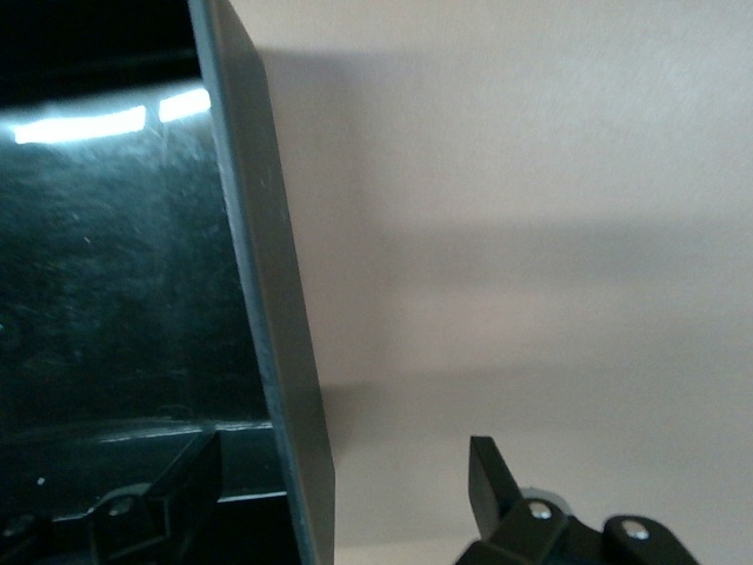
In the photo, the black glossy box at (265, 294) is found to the left of the gripper.
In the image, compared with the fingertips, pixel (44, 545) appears lower.
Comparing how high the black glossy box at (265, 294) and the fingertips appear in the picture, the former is higher.
